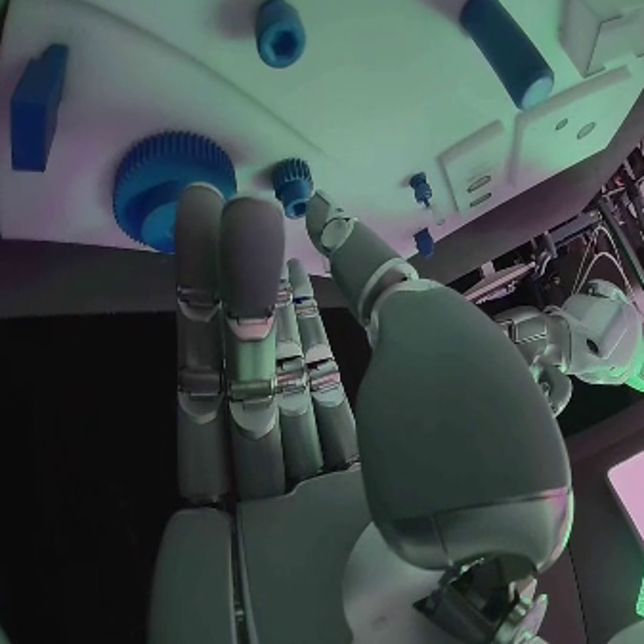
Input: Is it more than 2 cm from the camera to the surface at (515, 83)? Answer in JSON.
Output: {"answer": true}
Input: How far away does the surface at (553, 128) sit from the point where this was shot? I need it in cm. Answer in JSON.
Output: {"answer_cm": 12.8}
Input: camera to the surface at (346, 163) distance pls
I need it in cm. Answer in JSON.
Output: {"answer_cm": 14.4}
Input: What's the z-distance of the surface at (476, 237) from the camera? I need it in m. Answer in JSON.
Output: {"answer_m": 0.370}
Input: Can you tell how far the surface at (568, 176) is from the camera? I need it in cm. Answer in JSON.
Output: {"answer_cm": 23.5}
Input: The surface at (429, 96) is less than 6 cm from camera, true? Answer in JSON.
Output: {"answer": false}
